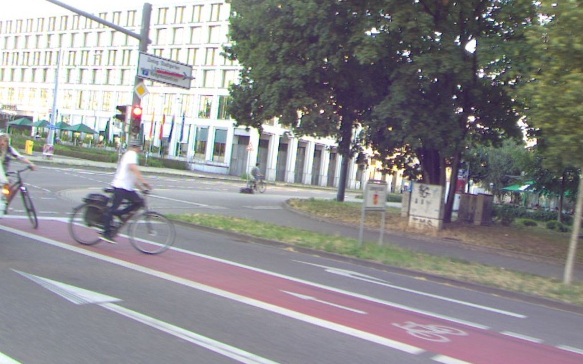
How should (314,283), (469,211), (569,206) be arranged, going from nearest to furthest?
(314,283), (469,211), (569,206)

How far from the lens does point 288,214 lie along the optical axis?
72.6ft

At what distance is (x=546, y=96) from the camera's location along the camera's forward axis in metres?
9.76

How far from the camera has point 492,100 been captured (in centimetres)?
1858

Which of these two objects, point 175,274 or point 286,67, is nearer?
point 175,274

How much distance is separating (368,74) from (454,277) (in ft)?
35.5

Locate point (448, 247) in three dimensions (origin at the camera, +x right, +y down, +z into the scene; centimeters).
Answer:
(468, 188, 1638)

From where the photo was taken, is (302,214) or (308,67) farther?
(302,214)

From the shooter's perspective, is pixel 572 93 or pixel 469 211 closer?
pixel 572 93

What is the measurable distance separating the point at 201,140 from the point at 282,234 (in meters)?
67.0

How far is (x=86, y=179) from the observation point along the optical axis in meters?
30.3

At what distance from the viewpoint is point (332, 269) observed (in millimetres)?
11188

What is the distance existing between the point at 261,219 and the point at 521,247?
858cm

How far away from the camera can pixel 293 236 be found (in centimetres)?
1510

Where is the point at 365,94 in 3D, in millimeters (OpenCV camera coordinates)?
(2339, -2652, 17767)

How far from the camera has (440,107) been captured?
1602cm

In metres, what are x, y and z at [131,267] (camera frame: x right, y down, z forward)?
(-2.31, 1.23, 8.83)

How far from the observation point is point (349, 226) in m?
19.6

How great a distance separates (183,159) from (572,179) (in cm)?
5834

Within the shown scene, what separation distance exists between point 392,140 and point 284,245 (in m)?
7.14

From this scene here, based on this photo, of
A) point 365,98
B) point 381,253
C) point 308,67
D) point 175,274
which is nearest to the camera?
point 175,274

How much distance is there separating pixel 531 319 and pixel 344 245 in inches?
245

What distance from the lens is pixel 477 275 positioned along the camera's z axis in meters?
11.1
